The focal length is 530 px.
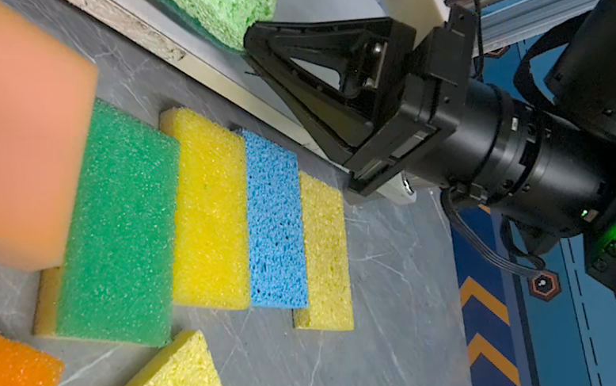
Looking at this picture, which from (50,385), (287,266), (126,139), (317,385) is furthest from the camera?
(317,385)

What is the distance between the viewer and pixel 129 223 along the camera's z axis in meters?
0.278

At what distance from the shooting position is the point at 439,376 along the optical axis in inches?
27.14

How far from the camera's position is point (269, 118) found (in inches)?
13.94

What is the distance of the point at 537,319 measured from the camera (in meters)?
0.837

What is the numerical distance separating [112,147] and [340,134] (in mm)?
121

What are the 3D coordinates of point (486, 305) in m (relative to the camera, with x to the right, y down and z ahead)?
(0.273, 0.163, 0.874)

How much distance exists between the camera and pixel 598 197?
0.291 metres

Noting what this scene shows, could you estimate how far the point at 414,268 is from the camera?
2.272 feet

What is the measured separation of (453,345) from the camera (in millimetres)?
757

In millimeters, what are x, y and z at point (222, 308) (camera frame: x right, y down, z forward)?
(-60, 73, 360)

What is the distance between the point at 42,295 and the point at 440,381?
1.818 feet

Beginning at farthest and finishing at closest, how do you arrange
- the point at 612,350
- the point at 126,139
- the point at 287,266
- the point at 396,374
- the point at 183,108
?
the point at 612,350
the point at 396,374
the point at 287,266
the point at 183,108
the point at 126,139

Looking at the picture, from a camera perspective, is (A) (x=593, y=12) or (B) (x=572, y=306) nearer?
(A) (x=593, y=12)

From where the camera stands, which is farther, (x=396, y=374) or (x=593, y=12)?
(x=396, y=374)

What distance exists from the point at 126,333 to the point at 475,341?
2.345ft

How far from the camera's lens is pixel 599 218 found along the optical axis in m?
0.292

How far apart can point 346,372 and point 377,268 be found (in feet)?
0.433

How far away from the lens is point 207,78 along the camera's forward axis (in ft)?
0.994

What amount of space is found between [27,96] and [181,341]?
154mm

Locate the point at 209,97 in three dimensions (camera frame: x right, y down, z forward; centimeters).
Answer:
(-7.6, -6.7, 39.1)

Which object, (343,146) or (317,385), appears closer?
(343,146)

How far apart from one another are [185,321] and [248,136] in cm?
13.6
